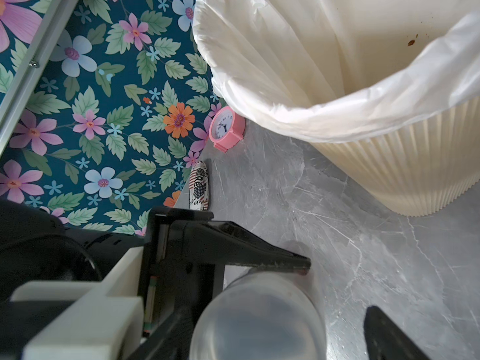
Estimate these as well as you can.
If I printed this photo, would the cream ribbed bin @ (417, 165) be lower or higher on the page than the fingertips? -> Higher.
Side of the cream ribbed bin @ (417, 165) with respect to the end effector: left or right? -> Right.
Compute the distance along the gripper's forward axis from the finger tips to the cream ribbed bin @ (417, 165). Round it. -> 0.08 meters.
